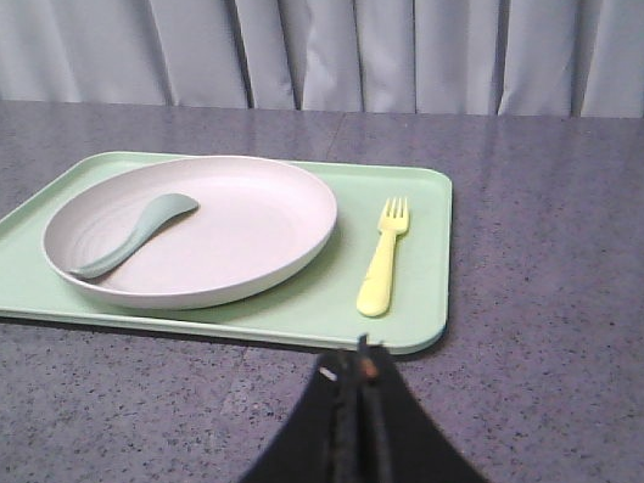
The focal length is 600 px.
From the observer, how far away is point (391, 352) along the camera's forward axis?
1.206 feet

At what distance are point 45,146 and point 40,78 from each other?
0.642ft

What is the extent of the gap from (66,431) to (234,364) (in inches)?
3.85

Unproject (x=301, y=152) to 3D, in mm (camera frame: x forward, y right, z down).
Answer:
(669, -23, -99)

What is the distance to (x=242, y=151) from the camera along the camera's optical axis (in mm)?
678

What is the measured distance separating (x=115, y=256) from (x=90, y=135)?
0.317m

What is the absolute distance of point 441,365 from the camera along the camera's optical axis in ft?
1.205

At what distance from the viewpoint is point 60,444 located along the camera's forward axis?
33.0cm

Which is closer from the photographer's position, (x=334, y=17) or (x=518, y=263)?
(x=518, y=263)

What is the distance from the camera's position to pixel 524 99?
28.98 inches

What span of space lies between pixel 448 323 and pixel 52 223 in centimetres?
31.2

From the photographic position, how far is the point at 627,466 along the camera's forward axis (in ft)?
0.986

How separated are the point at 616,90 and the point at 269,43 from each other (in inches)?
16.82

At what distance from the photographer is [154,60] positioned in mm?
799

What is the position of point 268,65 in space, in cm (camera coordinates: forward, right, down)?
(77.5, -6.9, -22.8)

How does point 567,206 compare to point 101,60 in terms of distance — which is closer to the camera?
point 567,206

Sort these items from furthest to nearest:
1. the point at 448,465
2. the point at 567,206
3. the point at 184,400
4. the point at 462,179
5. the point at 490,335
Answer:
the point at 462,179 > the point at 567,206 > the point at 490,335 > the point at 184,400 > the point at 448,465

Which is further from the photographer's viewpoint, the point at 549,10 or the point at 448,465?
the point at 549,10

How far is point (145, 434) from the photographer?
33.2cm

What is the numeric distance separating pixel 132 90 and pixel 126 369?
0.549 metres

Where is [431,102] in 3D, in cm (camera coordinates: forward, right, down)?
(76.4, 14.1, -17.8)

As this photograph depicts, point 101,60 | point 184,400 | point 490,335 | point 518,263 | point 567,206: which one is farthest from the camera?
point 101,60

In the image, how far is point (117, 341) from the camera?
1.317 feet
